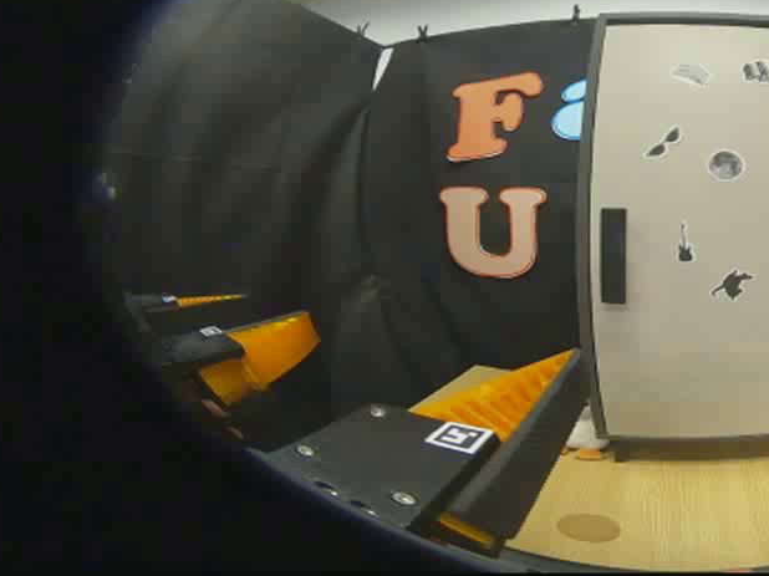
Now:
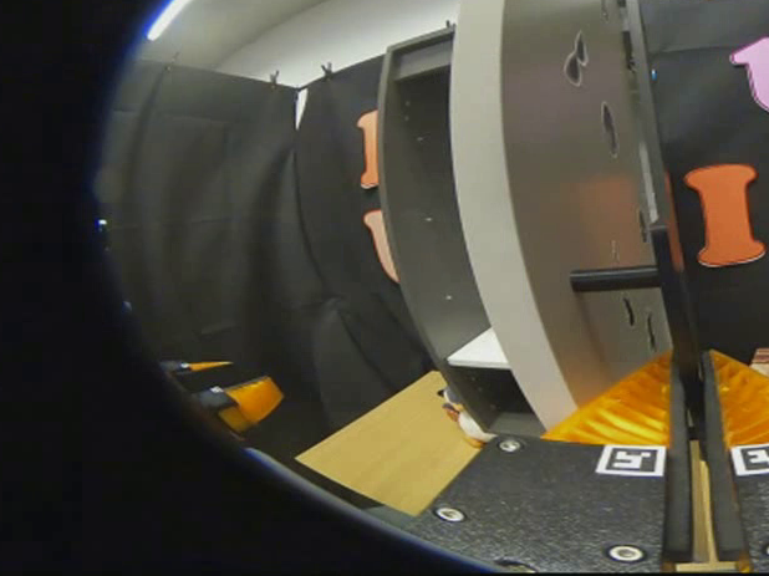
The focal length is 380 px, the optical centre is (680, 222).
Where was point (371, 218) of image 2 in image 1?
[450, 194]
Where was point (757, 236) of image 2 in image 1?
out of view
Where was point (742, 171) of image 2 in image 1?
out of view
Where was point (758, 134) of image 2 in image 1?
out of view
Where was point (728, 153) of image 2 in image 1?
out of view
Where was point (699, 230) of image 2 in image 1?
out of view
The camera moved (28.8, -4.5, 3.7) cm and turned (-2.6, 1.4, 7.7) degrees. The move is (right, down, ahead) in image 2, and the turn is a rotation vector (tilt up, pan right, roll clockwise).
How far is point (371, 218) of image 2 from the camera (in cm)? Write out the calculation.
Same point in image 1: (450, 194)
Lens distortion: too large to triangulate
Depth by eye ≈ 86.9 cm
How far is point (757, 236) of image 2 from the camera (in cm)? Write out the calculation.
Same point in image 1: out of view, so can't triangulate
Depth by eye ≈ 97.0 cm
